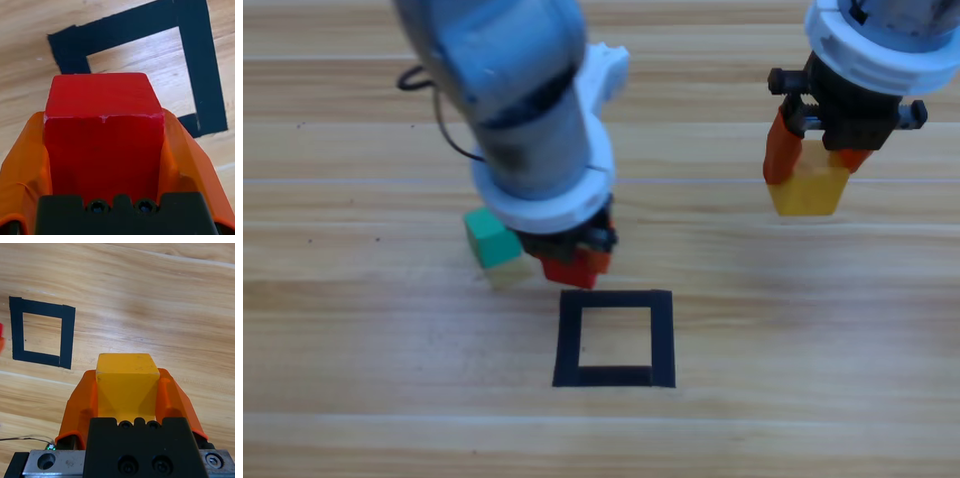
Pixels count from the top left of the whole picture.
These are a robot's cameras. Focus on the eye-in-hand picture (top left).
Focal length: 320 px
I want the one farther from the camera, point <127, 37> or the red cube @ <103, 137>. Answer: point <127, 37>
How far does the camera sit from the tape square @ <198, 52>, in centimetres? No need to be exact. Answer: roughly 22 centimetres
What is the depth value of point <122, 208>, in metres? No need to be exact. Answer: roughly 0.08 metres
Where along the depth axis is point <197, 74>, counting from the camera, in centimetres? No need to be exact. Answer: roughly 22 centimetres
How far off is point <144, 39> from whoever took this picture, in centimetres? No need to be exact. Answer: roughly 21 centimetres
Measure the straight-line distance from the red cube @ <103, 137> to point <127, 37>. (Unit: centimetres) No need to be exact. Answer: roughly 12 centimetres
